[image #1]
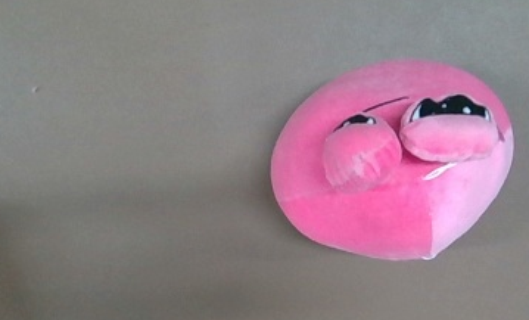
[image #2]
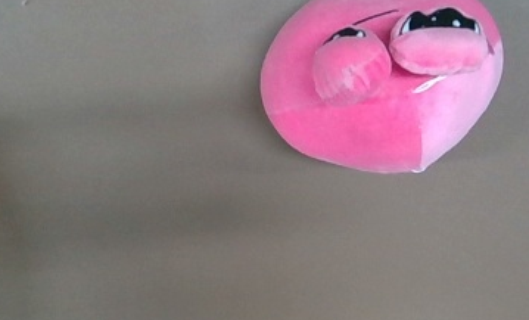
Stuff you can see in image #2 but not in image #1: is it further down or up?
down

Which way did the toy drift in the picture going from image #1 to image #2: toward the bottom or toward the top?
toward the top

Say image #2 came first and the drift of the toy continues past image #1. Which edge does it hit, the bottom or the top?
the bottom

